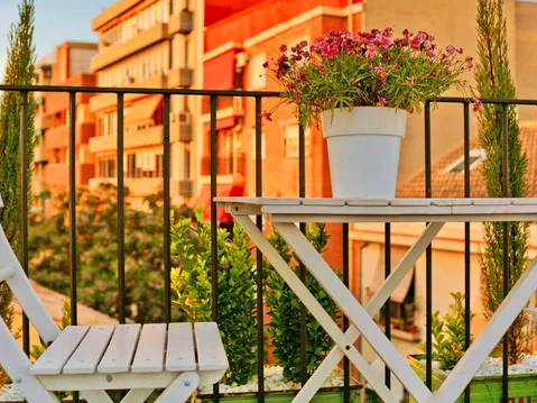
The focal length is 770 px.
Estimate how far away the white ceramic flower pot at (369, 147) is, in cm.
184.6
